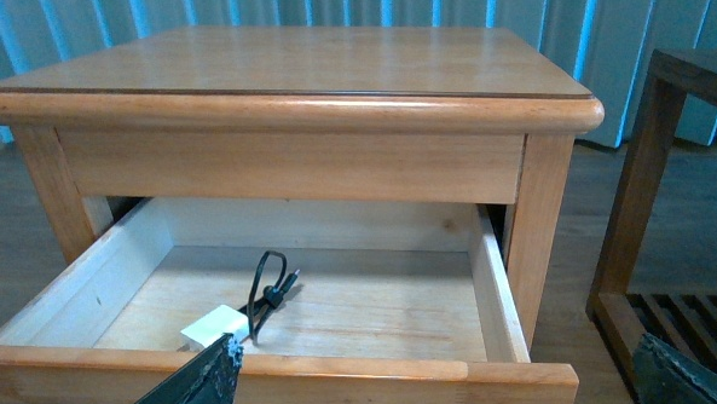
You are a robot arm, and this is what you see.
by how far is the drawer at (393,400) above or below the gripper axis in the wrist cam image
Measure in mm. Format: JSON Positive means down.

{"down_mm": 130}

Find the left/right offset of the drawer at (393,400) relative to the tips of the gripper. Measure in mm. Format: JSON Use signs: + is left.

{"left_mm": 5}

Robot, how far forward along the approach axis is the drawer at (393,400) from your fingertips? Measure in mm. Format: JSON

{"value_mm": 100}

